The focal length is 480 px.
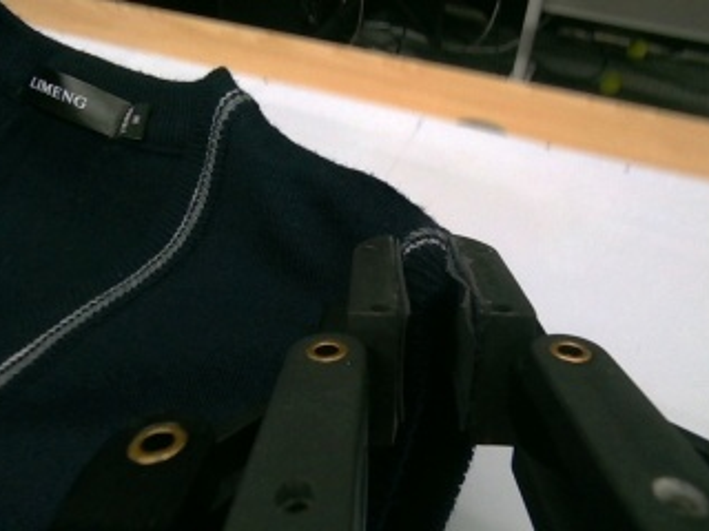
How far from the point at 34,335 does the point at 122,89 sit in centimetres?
10.0

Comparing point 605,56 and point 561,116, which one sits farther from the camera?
point 605,56

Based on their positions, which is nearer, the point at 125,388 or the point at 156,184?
the point at 125,388

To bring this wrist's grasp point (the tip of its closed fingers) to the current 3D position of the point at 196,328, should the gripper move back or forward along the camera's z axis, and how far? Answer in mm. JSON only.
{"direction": "forward", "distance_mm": 58}

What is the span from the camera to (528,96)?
0.35 metres

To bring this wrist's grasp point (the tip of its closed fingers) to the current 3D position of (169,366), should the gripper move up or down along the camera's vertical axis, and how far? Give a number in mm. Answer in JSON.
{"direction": "down", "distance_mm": 27}

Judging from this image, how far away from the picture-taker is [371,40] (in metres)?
1.74

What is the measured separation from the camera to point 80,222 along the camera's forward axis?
0.661ft

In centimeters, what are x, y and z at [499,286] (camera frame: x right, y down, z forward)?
(2.6, 0.4, 8.6)

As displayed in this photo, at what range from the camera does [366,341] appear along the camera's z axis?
0.259 feet

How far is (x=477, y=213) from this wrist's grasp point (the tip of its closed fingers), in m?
0.15

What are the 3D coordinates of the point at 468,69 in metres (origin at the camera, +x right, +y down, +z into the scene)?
(0.378, -0.646, 1.562)

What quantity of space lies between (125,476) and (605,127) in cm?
35.2

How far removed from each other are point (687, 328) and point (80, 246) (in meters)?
0.26

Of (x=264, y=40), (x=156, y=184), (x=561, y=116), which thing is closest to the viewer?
(x=156, y=184)

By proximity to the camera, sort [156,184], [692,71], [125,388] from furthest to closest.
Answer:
1. [692,71]
2. [156,184]
3. [125,388]

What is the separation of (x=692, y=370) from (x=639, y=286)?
0.04 m

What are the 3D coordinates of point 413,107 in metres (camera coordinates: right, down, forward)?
(0.043, -0.114, 0.344)

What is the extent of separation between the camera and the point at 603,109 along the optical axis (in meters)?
0.34

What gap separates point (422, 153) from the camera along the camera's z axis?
28.3 centimetres

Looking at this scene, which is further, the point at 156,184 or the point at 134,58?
the point at 134,58

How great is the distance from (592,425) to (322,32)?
5.839 ft

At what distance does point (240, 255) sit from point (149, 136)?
6.3 cm

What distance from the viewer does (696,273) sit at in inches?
8.52

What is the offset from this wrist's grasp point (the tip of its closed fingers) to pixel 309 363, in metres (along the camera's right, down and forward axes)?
(-0.022, 0.008, -0.042)

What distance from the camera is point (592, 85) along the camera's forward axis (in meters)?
1.50

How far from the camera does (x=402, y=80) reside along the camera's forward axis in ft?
1.22
